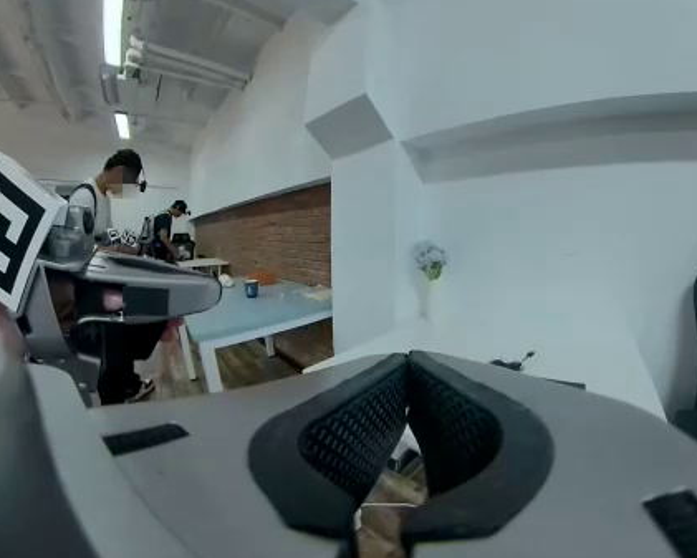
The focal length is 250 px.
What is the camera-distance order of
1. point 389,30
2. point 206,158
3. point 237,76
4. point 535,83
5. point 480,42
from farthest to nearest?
1. point 206,158
2. point 237,76
3. point 389,30
4. point 480,42
5. point 535,83

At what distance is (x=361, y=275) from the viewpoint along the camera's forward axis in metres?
1.059

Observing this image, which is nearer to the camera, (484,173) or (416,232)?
(484,173)

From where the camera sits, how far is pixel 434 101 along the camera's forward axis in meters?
0.699

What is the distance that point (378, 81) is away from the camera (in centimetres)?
74.2

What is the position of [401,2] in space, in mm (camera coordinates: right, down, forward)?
(155, -1233, 700)

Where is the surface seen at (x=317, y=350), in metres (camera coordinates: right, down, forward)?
(-0.225, 0.494, 1.795)

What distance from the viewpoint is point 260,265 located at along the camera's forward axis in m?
2.343

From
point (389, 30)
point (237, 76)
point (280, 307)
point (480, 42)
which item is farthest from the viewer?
point (237, 76)

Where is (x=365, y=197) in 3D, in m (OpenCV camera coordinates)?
(0.059, -0.328, 0.985)

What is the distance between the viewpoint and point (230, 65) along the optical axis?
2.228 meters

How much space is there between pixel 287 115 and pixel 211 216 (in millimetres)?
2783

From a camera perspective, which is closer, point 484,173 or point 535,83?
point 535,83

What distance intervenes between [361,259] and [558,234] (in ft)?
2.462

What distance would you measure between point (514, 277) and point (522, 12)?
93.0cm

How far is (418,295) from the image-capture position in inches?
39.54

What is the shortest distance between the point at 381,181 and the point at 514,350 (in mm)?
752

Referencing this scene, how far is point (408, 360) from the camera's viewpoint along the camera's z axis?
107 mm

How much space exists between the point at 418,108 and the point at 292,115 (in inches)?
43.67

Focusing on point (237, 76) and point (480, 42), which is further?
point (237, 76)

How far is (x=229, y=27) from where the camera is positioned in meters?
1.689

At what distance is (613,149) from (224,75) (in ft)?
10.773

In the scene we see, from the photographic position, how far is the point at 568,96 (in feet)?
1.257
